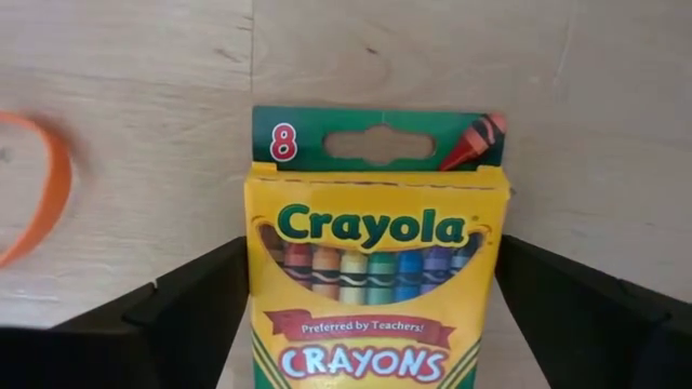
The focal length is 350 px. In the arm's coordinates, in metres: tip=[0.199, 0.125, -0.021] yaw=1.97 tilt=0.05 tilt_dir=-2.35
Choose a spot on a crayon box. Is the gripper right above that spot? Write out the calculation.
Crayon box: at (373, 233)
Where the gripper would land: (378, 251)
Offset right in the picture: about -0.003 m
Offset up in the picture: about 0.011 m
Picture right, in the arm's axes = (cos(yaw), sin(yaw)) = (cos(1.97), sin(1.97)) = (-0.389, 0.921)
Picture up, in the arm's axes = (-sin(yaw), cos(yaw)) = (-0.921, -0.389)
Move = offset right * picture right + offset up * picture up = -0.003 * (-0.389, 0.921) + 0.011 * (-0.921, -0.389) = (-0.009, -0.007) m
Target = tip + move = (0.199, 0.125) + (-0.009, -0.007) = (0.190, 0.118) m
Distance to move = sqrt((-0.009)^2 + (-0.007)^2) = 0.011 m
Lined up (within 0.02 m)? 0.011 < 0.02, so yes
